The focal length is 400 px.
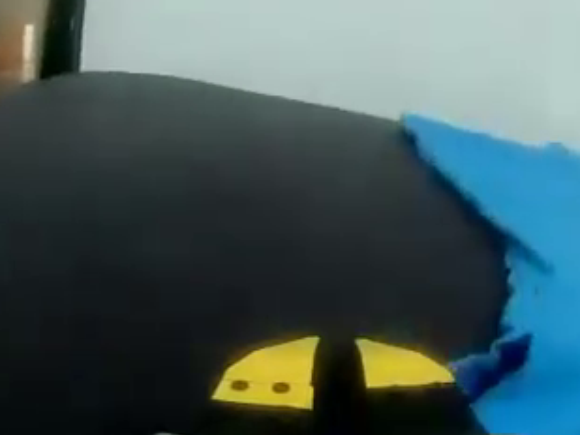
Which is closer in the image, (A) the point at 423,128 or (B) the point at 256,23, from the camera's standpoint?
(A) the point at 423,128

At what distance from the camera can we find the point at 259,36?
579 mm

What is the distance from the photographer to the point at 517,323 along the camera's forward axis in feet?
0.48

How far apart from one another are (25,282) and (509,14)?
2.258 feet

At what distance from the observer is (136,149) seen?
0.29 meters

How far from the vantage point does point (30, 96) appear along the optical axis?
38.1cm

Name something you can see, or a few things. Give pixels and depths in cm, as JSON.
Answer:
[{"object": "dark table", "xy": [77, 239], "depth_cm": 17.5}]

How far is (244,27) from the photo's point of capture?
22.64 inches

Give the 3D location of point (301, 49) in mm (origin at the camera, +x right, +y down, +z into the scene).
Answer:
(13, -260, 581)

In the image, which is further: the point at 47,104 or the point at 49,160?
the point at 47,104

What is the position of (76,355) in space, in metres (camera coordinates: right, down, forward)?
(-0.074, 0.049, 0.116)

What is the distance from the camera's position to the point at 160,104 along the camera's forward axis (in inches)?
17.06

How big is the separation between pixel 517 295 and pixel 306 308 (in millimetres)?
102

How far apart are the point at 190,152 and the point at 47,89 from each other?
0.29 metres

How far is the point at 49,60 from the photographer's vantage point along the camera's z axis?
0.59m

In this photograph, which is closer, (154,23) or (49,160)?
(49,160)

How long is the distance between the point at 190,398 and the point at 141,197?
137mm

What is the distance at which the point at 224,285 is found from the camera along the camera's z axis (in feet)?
0.54
